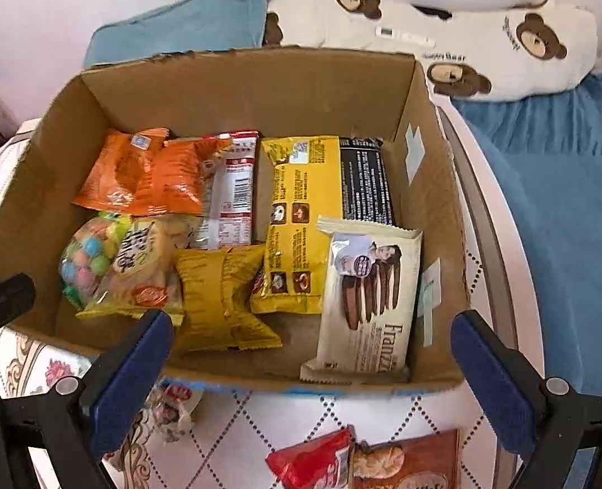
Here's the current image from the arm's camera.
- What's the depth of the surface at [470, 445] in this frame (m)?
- 0.223 meters.
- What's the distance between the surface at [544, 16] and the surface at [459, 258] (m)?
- 0.994 meters.
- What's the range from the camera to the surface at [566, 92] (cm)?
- 71.2 centimeters.
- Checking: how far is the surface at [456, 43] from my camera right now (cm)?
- 76.0 centimeters.
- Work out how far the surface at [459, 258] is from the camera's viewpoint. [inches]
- 7.2 inches.
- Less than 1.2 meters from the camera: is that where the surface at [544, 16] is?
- Yes.
